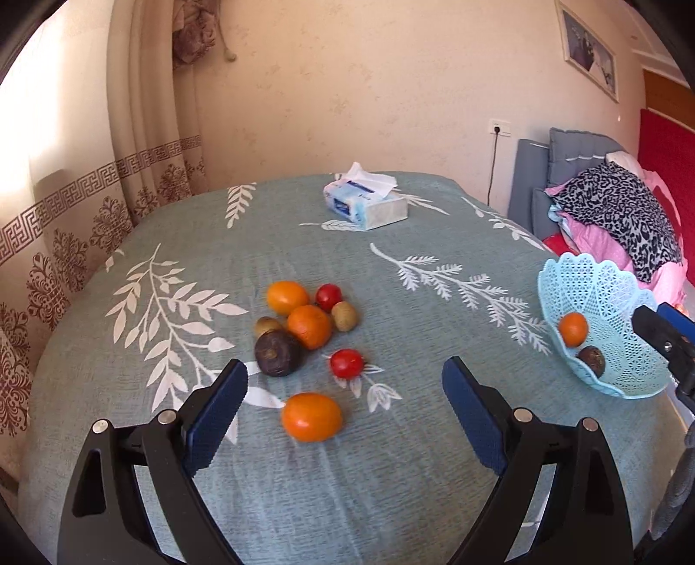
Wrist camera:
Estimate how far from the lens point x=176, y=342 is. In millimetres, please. 239 millimeters
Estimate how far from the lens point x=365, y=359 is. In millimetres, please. 230 millimeters
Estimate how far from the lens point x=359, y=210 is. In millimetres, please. 402 millimeters
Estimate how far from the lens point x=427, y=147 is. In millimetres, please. 1167 millimeters
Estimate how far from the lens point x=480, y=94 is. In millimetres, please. 1015 millimeters
